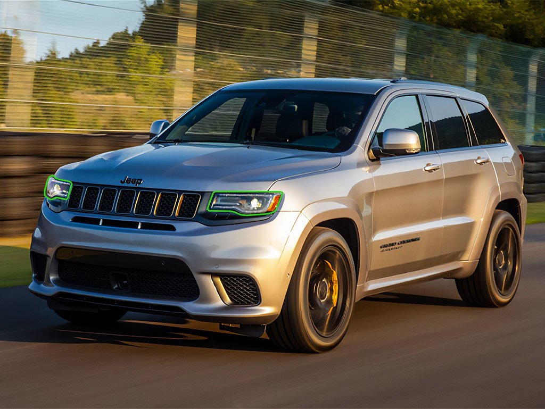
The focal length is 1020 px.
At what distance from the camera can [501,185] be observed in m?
8.27

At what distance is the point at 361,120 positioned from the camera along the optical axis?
693 cm

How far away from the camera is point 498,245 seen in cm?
838

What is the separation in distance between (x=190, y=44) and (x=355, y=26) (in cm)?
479

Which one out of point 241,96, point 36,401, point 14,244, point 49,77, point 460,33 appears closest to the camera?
point 36,401

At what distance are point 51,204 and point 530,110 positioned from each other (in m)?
20.9

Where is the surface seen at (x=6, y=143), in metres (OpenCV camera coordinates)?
(-2.77, -0.63, 10.63)

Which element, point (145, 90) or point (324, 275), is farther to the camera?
point (145, 90)

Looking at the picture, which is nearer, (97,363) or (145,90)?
(97,363)

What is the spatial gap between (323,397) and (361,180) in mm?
1742

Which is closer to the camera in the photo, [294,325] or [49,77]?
[294,325]

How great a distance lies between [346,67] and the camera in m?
19.4

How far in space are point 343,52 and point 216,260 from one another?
13934 millimetres

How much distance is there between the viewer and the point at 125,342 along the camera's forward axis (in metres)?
6.37

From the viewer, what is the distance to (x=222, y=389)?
535 cm

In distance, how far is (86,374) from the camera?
219 inches

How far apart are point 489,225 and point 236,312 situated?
9.95ft

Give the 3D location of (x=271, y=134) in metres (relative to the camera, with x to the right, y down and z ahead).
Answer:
(-0.01, -0.49, 7.06)

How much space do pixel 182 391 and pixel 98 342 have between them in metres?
1.25

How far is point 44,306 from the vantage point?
746 cm

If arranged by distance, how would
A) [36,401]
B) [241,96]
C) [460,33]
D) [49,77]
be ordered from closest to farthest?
[36,401], [241,96], [49,77], [460,33]

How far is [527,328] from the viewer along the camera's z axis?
7.36 m

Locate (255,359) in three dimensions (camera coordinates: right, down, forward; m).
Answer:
(-0.10, 0.92, 6.04)
